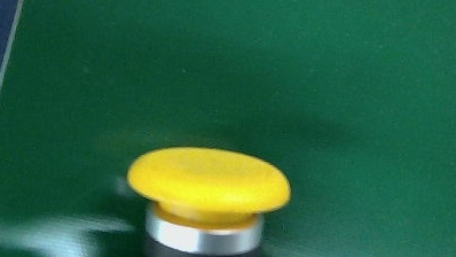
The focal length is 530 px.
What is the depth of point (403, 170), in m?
0.155
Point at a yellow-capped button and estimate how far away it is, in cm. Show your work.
Pixel: (215, 187)
Endpoints: (130, 183), (289, 191)
Span in pixels = √((289 − 130)² + (191 − 183)²) = 159 px
True span ≈ 3.9 cm
Depth = focal length × true span / span in pixels = 530 × 3.9 / 159 = 13.0 cm
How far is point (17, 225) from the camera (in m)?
0.140
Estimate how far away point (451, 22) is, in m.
0.150
